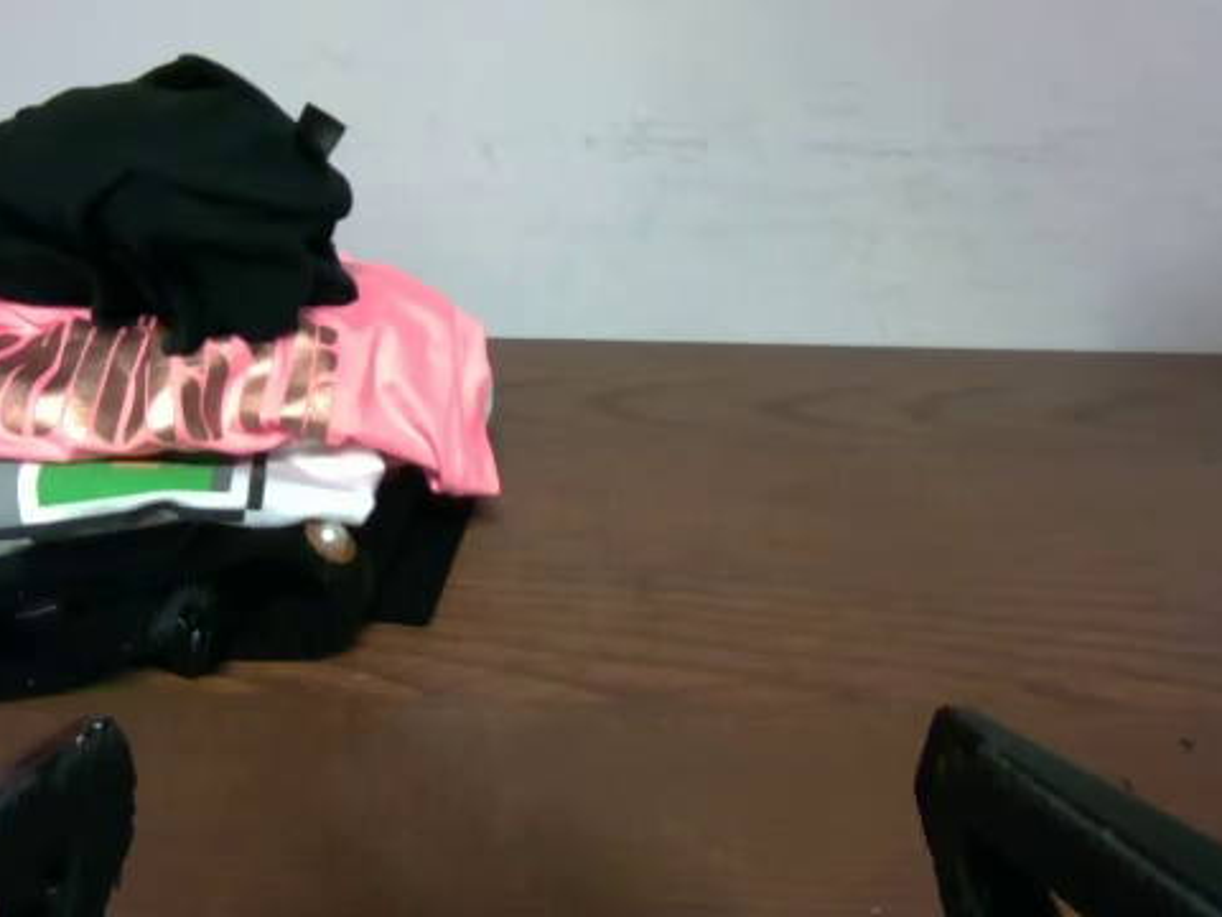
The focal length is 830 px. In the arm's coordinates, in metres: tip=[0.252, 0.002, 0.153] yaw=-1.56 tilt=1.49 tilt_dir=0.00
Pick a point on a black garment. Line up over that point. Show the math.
Black garment: pixel (143, 202)
Spot straight below the gripper: below the image
Error right in the image ≈ -0.129 m
Error up in the image ≈ 0.234 m
Image right, in the arm's axes = (cos(yaw), sin(yaw)) = (cos(-1.56), sin(-1.56)) = (0.011, -1.000)
Image up, in the arm's axes = (-sin(yaw), cos(yaw)) = (1.000, 0.011)
Move = error right × image right + error up × image up = -0.129 × (0.011, -1.000) + 0.234 × (1.000, 0.011) = (0.233, 0.132) m
Goal = tip + move = (0.252, 0.002) + (0.233, 0.132) = (0.485, 0.134) m
Length of the move = √(0.233² + 0.132²) = 0.268 m
Lined up before moving (within 0.02 m)? 0.268 ≥ 0.02, so no
